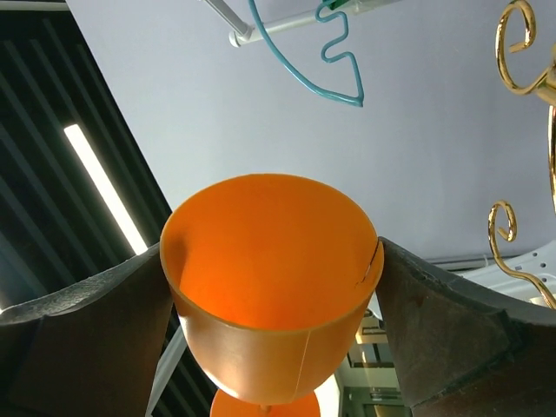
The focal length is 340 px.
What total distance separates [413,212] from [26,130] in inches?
73.03

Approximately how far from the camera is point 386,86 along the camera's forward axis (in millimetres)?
622

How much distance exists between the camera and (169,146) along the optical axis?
800 millimetres

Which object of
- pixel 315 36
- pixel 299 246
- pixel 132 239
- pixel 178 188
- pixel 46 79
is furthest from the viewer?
pixel 132 239

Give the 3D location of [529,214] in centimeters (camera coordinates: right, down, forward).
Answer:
(51.2, 0.9, 68.3)

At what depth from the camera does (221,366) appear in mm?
120

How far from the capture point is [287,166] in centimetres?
75.6

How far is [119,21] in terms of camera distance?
2.212 feet

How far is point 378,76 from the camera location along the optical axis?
2.022ft

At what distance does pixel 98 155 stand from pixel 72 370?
7.498 feet

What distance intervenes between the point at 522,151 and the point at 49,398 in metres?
0.764

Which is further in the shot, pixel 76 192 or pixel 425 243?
pixel 76 192

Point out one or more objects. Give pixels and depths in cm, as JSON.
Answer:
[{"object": "bowl", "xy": [269, 286], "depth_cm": 17.8}]

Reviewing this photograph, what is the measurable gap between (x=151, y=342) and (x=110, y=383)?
0.092ft

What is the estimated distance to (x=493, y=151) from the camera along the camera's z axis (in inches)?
25.06

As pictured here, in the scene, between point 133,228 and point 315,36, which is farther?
point 133,228

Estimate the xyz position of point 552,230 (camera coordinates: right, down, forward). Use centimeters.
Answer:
(56.4, 4.3, 68.9)

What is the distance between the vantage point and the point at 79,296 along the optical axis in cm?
8.5
